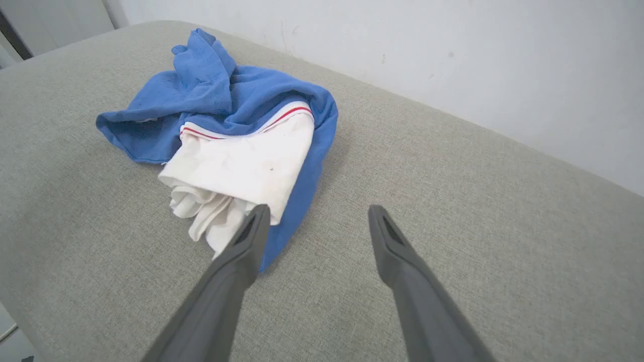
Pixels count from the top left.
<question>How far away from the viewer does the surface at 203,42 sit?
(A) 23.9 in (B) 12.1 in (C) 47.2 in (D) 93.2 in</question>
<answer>(B)</answer>
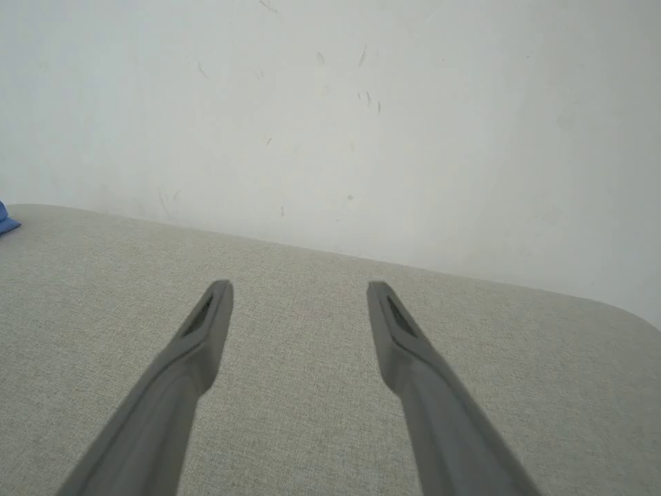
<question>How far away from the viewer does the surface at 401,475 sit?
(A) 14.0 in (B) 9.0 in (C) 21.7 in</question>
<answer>(B)</answer>
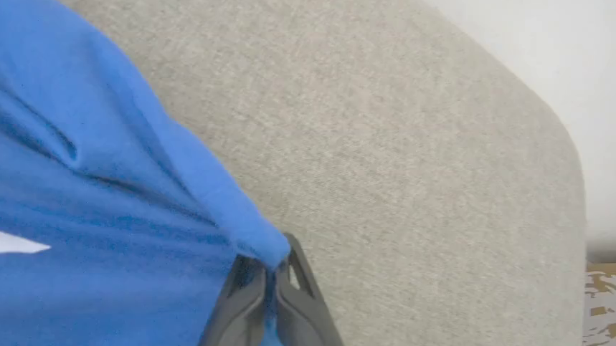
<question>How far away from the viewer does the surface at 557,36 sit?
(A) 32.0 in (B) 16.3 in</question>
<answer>(B)</answer>
